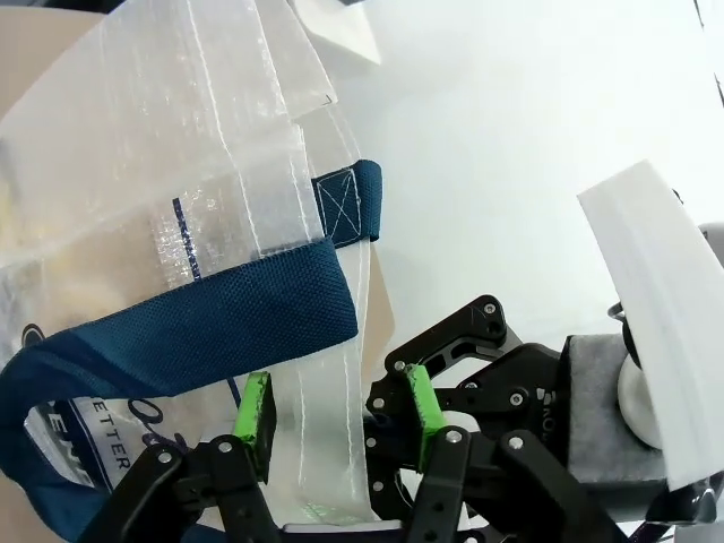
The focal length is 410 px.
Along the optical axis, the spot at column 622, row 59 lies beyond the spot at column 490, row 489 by 783 mm.
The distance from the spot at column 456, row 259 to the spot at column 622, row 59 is 797 mm.
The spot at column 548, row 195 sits 1057 mm from the camera.
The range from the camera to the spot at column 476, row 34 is 974 mm.
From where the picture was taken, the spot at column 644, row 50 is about 855 mm away.
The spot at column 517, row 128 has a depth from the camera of 1027 mm.
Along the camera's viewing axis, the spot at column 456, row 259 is 1171 mm out.
